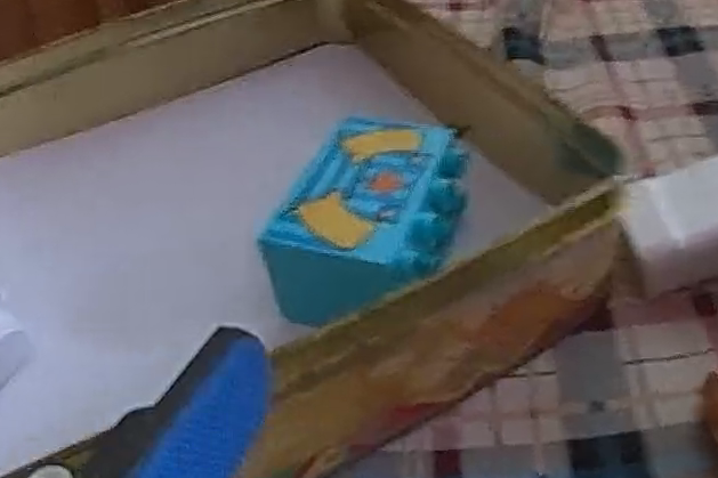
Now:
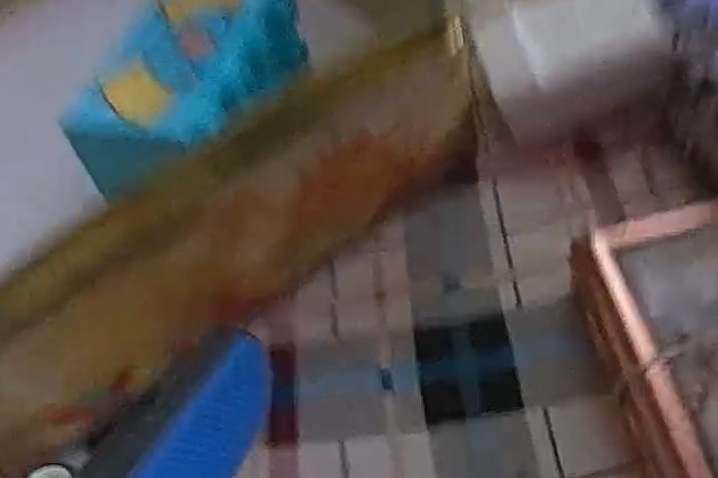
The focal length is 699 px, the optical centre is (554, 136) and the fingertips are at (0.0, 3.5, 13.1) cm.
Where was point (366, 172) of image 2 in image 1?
[535, 312]
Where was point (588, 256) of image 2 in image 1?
out of view
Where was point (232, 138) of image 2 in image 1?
[444, 274]
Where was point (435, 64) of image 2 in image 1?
[604, 227]
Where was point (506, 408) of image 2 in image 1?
out of view
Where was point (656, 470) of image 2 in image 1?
out of view
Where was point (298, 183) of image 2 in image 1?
[488, 316]
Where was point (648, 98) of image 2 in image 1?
out of view
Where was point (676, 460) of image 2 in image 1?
out of view
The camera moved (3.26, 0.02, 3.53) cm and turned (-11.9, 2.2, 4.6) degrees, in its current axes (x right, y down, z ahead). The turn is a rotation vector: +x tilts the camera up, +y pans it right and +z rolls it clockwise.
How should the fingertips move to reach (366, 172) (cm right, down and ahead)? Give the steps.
Same point in image 1: (535, 312)
Lens distortion: small
With the camera's turn undone = (535, 312) rotated by (11.9, -2.2, -4.6) degrees = (517, 166)
Shift in x = 517 - 366 = 151 px
Pixels from centre = 517 - 554 = -37 px
Depth = (focal length * move right - pixels from centre * move ahead) / shift = (699 * 3.26 - (-37) * 3.53) / 151 = (2278.74 - (-130.61)) / 151 = 2409.35 / 151 = 16.0 cm
Right of the camera = (x - centre x) * depth / focal length = (366 - 554) * 16.0 / 699 = -4.3 cm
Down from the camera = (y - centre y) * depth / focal length = (172 - 136) * 16.0 / 699 = 0.8 cm
From the fingertips = (right, down, depth) - fingertips = (-4.3, 0.8, 16.0) - (0.0, 3.5, 13.1) = (-4.3, -2.7, 2.9) cm
Between the fingers? no
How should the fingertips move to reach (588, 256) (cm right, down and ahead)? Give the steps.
Same point in image 1: out of view, so can't triangulate
Depth by eye: about 14.3 cm
Right of the camera = (x - centre x) * depth / focal length = (588 - 554) * 14.3 / 699 = 0.7 cm
Down from the camera = (y - centre y) * depth / focal length = (256 - 136) * 14.3 / 699 = 2.5 cm
From the fingertips = (right, down, depth) - fingertips = (0.7, 2.5, 14.3) - (0.0, 3.5, 13.1) = (0.7, -1.0, 1.2) cm
Between the fingers? maybe
